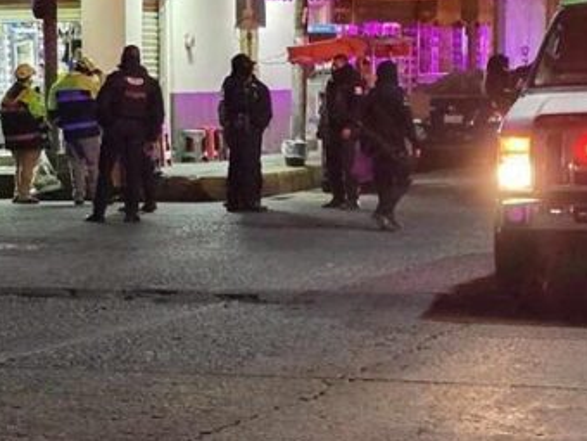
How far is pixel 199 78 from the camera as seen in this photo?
31273 mm

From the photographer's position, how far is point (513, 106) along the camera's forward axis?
13.9 meters

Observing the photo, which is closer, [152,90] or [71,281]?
[71,281]

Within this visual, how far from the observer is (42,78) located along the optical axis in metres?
29.6

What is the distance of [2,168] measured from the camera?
27.5m

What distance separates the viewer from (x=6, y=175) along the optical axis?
25835 millimetres

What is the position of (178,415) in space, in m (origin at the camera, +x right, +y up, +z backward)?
(-0.57, -0.96, -9.72)

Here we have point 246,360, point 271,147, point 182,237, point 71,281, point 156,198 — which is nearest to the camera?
point 246,360

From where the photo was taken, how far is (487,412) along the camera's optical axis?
32.4 feet

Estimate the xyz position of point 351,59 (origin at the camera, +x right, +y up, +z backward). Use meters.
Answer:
(0.77, 2.13, -26.10)

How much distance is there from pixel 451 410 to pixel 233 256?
7.46 metres

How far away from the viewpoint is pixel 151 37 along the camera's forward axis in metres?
30.4

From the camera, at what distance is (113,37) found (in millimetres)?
28746

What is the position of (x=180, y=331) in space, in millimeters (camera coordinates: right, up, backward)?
(-730, -713, -12729)

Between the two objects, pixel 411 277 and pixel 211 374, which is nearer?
pixel 211 374

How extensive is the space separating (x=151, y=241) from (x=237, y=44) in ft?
45.9

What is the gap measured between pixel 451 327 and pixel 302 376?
2.18 meters

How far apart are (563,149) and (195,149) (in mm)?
16941

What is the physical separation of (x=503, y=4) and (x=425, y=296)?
107ft

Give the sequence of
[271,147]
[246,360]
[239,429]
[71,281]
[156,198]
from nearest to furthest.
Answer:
1. [239,429]
2. [246,360]
3. [71,281]
4. [156,198]
5. [271,147]

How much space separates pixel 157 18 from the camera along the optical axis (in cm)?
3056

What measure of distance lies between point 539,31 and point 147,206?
2975 cm

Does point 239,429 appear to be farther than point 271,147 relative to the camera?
No
